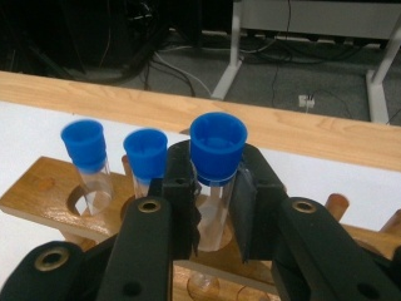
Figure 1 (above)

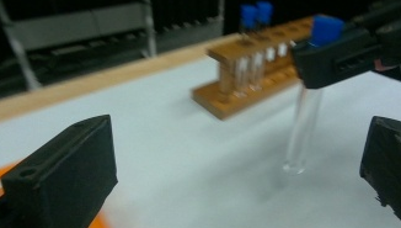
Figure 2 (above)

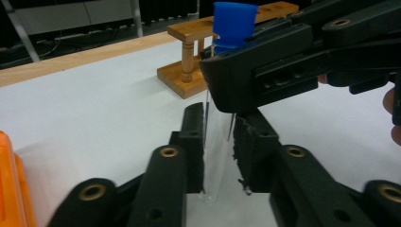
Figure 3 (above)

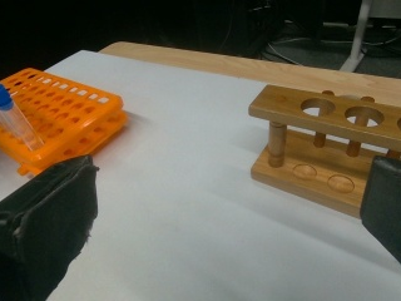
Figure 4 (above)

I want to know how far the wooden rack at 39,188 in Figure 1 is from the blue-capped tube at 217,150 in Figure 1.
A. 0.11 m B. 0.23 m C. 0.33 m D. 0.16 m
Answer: A
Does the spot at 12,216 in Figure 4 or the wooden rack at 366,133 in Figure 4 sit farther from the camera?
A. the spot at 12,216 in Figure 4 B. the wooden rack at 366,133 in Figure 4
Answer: B
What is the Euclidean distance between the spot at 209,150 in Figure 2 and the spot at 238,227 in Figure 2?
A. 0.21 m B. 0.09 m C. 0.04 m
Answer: B
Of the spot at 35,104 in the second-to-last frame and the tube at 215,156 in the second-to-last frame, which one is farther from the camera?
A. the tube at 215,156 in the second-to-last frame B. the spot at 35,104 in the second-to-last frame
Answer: B
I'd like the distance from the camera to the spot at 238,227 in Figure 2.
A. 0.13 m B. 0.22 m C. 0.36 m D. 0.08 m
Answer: B
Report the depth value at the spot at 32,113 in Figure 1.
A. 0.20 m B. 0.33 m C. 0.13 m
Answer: B
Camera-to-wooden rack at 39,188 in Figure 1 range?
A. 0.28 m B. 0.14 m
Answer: B
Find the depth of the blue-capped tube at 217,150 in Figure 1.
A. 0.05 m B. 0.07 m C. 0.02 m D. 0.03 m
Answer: B
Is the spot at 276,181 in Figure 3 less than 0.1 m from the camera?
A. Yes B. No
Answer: A
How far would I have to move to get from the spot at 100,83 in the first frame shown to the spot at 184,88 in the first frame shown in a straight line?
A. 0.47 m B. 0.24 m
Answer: A
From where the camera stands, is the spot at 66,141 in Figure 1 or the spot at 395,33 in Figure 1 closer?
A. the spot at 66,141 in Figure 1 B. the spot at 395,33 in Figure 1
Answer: A
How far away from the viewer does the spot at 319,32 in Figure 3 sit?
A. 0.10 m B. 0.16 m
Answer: A
